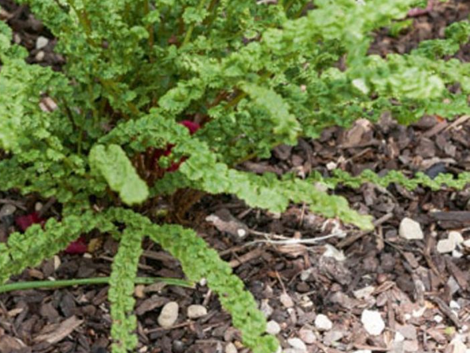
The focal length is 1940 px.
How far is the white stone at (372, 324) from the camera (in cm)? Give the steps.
Edges: (373, 310), (373, 336)
Physical span ≈ 2.2 cm
Span in the image = 336 − 310 = 26 px
Distance from the camera = focal length × physical span ÷ span in the image = 1940 × 2.2 ÷ 26 = 164.2 cm
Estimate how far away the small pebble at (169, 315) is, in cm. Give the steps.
Edges: (175, 301), (163, 328)
Physical span ≈ 2.5 cm
Span in the image = √((175 − 163)² + (328 − 301)²) = 30 px
Distance from the camera = focal length × physical span ÷ span in the image = 1940 × 2.5 ÷ 30 = 161.7 cm
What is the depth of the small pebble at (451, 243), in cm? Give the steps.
Edges: (437, 242), (463, 242)
Physical span ≈ 2.2 cm
Span in the image = 463 − 437 = 26 px
Distance from the camera = focal length × physical span ÷ span in the image = 1940 × 2.2 ÷ 26 = 164.2 cm
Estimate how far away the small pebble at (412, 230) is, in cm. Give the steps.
Edges: (398, 232), (423, 232)
Physical span ≈ 2.2 cm
Span in the image = 423 − 398 = 25 px
Distance from the camera = focal length × physical span ÷ span in the image = 1940 × 2.2 ÷ 25 = 170.7 cm
